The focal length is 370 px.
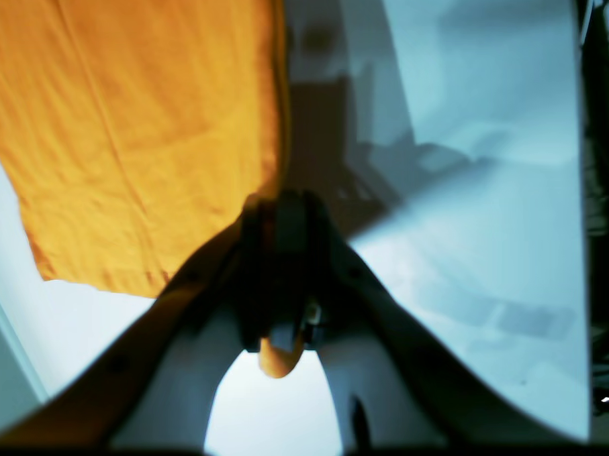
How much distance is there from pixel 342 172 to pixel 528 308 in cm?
8.8

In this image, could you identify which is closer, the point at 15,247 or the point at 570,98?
the point at 570,98

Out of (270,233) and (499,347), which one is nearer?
(270,233)

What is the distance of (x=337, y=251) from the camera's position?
91 mm

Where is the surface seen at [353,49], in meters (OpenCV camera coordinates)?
(0.017, -0.062, 0.128)

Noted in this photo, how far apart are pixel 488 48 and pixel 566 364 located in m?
0.123

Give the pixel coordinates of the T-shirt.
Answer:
(123, 118)

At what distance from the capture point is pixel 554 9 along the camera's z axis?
101 millimetres

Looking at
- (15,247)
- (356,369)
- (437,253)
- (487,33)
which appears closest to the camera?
(356,369)

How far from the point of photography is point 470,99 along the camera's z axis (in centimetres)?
12.0

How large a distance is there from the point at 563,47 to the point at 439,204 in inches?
2.29

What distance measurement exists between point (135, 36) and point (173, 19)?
26 mm

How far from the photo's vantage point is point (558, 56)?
0.346 feet

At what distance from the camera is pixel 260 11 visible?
129 mm

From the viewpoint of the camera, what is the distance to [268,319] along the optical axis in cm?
9.6

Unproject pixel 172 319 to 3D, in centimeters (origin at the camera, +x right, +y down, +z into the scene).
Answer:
(-2.5, 1.8, 6.9)

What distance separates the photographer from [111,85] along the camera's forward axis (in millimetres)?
178

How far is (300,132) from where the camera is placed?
0.152 m
